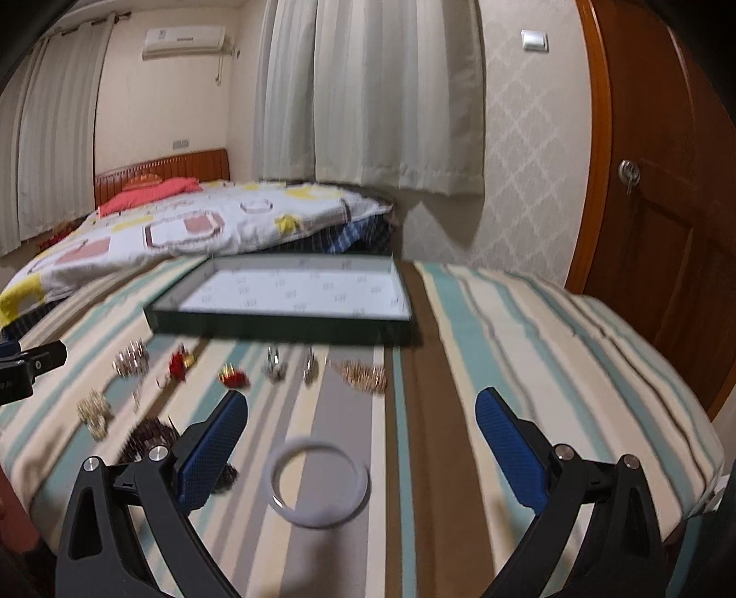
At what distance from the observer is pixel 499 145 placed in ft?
2.27

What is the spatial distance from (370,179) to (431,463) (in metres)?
1.03

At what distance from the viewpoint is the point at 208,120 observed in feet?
6.59

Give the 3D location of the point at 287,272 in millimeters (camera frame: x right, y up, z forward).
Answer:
(-124, 75, 475)

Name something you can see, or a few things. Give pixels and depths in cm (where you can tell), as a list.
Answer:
- white bangle [318, 483]
- gold-toned chain [365, 375]
- striped cloth [529, 350]: 29.7 cm
- wooden door [667, 207]

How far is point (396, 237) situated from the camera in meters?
1.16

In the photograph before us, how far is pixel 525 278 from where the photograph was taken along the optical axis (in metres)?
0.53

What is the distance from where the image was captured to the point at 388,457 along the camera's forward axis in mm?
185

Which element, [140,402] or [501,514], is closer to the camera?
[501,514]

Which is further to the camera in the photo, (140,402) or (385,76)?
(385,76)

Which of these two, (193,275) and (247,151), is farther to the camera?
(247,151)

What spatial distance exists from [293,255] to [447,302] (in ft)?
0.87

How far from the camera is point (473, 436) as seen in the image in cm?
19.7

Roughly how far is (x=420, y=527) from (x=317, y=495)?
0.230ft

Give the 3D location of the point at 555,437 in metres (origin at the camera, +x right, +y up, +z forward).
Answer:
(0.172, -0.107, 0.185)

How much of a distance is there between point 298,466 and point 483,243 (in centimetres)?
91.6

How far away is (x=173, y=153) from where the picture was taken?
1929 mm

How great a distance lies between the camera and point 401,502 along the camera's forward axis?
0.15m
